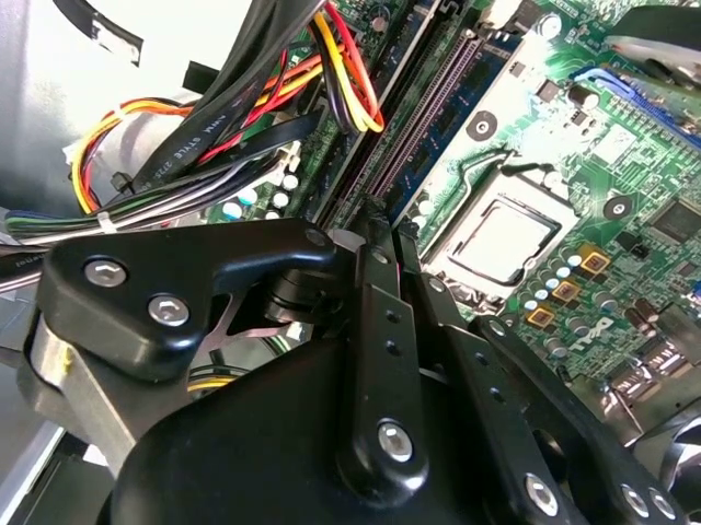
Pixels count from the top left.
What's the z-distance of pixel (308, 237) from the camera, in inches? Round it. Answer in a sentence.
I'd say 4in.
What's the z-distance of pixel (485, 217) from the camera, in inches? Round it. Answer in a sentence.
I'd say 7in.
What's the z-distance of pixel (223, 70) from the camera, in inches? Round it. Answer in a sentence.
I'd say 4in.
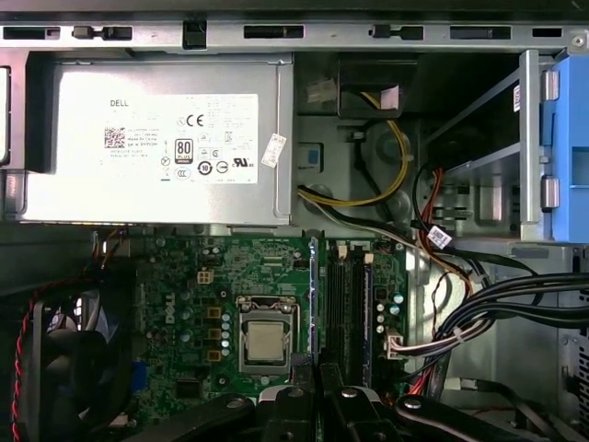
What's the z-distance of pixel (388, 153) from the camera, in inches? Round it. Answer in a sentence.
I'd say 13in.
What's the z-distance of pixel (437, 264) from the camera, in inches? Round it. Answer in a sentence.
I'd say 12in.
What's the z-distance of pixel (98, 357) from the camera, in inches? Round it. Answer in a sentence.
I'd say 9in.
